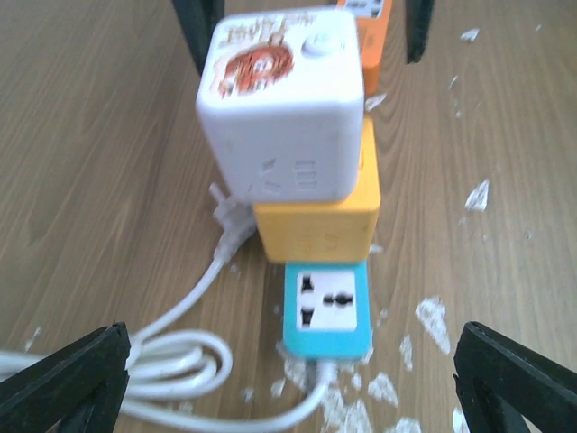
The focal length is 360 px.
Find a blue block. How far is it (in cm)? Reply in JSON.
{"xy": [327, 320], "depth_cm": 19.9}
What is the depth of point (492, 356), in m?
0.075
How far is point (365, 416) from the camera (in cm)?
20.1
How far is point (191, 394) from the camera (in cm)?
22.0
